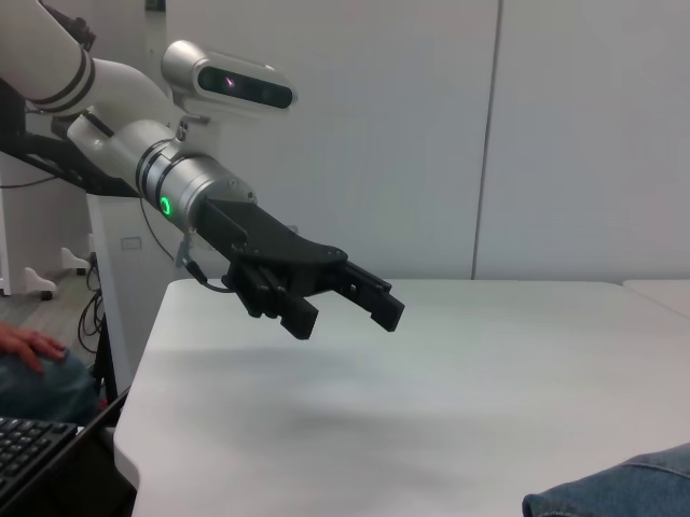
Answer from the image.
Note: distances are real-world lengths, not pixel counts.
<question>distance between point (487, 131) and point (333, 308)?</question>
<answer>About 0.295 metres</answer>
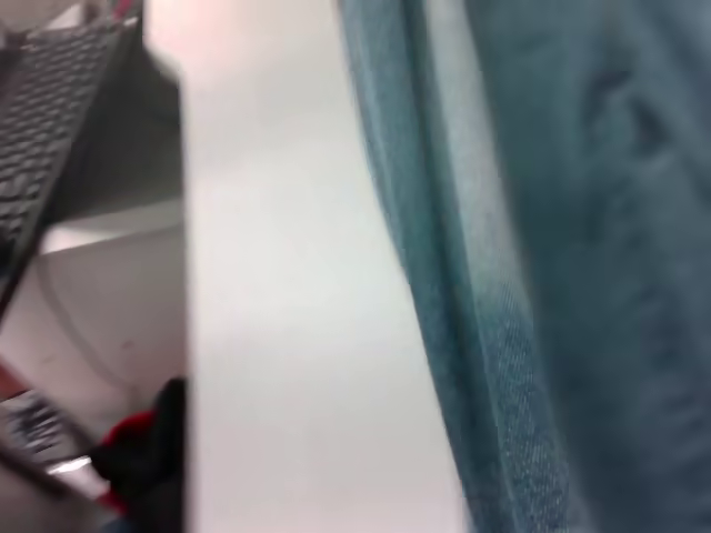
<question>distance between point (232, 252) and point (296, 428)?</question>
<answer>About 0.109 metres</answer>
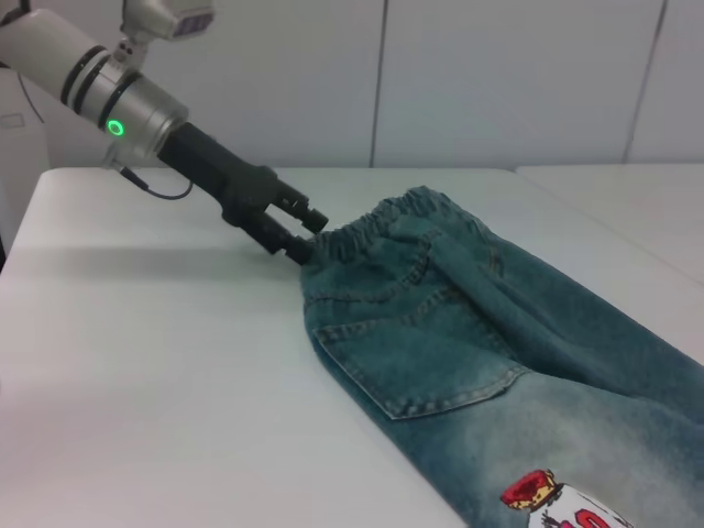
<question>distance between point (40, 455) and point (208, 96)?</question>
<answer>About 0.534 metres</answer>
